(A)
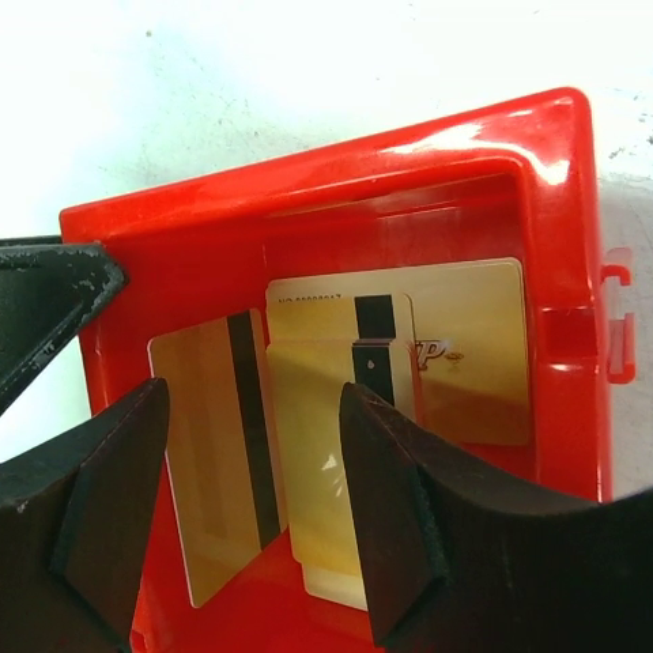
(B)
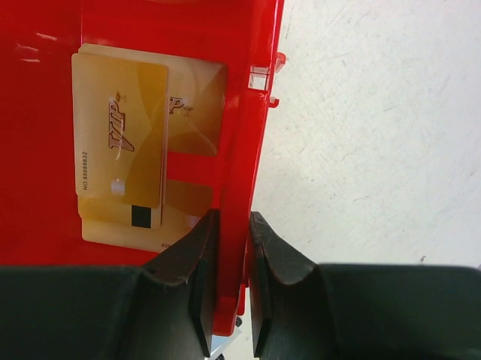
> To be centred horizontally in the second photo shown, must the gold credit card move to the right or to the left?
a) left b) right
b) right
